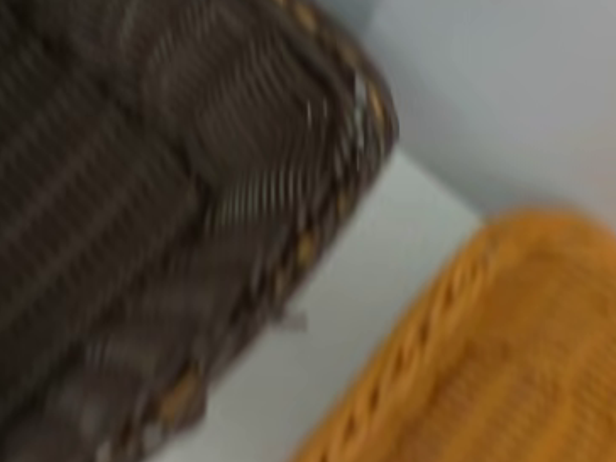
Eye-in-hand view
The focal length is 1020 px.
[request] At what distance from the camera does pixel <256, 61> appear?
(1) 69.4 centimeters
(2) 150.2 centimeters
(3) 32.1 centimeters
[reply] (3) 32.1 centimeters
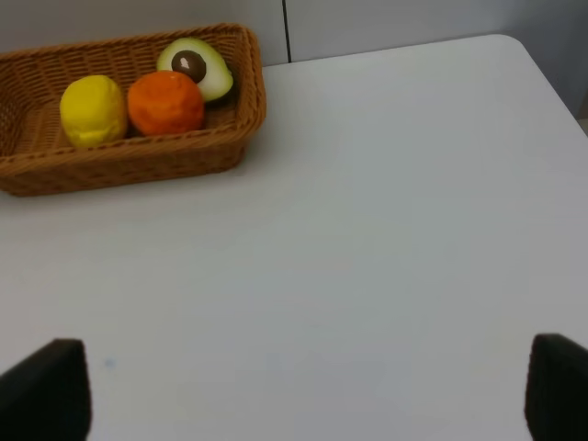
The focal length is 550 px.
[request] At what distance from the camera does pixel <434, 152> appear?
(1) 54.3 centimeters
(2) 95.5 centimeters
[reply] (1) 54.3 centimeters
